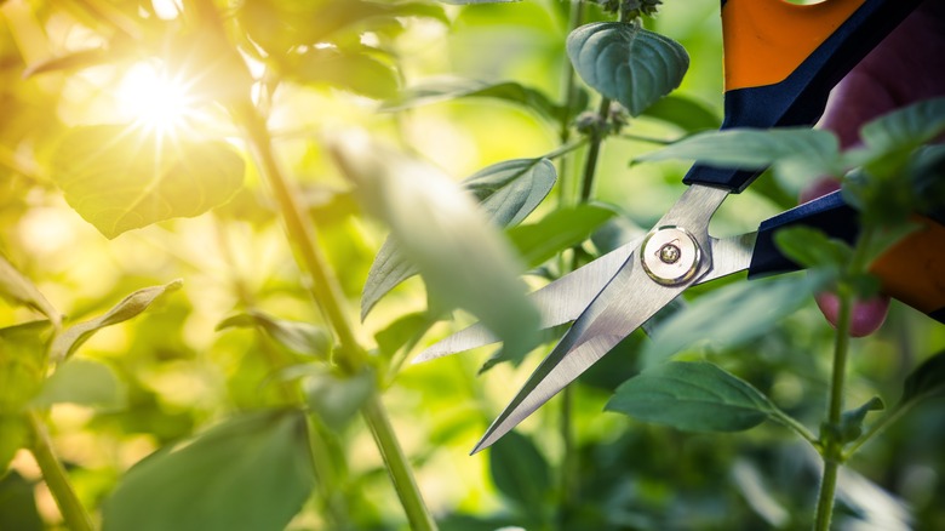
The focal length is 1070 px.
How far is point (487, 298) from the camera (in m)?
0.115
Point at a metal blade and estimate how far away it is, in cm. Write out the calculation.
Location: (585, 289)
Endpoints: (411, 361), (755, 238)
Span in pixels = sqrt((755 - 411)**2 + (361 - 238)**2) = 365 px
Physical span ~ 6.5 cm
Depth = focal length * physical span / span in pixels = 1070 * 6.5 / 365 = 19.1 cm
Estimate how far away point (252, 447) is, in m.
0.154
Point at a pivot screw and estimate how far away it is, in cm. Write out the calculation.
Location: (670, 255)
Endpoints: (643, 241), (696, 269)
Span in pixels = sqrt((696 - 643)**2 + (269 - 241)**2) = 60 px
Physical span ~ 1.1 cm
Depth = focal length * physical span / span in pixels = 1070 * 1.1 / 60 = 19.6 cm
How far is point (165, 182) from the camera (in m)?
0.173
